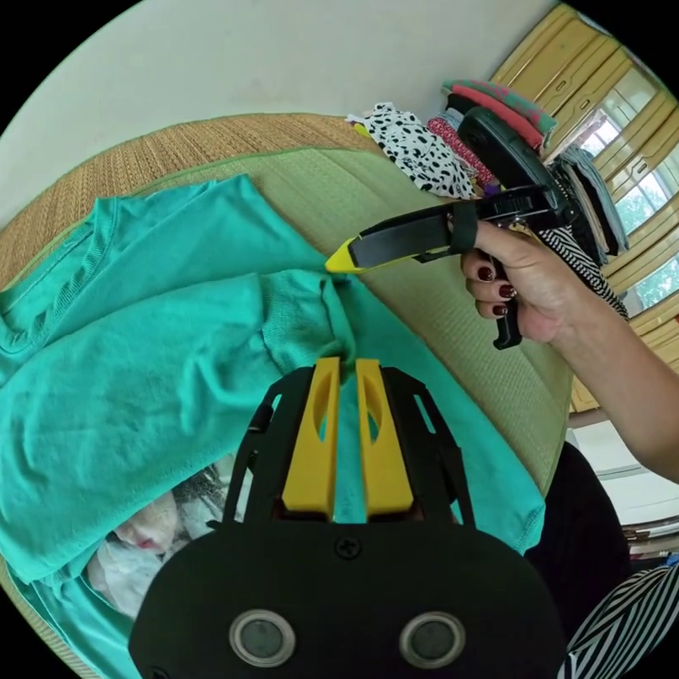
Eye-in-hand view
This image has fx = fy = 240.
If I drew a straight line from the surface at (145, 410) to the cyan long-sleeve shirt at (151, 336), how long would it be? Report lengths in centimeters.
5.6 cm
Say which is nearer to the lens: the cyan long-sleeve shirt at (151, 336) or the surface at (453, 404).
the cyan long-sleeve shirt at (151, 336)
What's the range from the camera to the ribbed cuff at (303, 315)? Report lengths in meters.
0.191 m
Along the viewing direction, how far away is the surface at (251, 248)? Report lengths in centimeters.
23.6 cm
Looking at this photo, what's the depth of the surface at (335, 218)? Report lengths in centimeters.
30.8 cm
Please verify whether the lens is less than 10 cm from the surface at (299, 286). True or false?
false
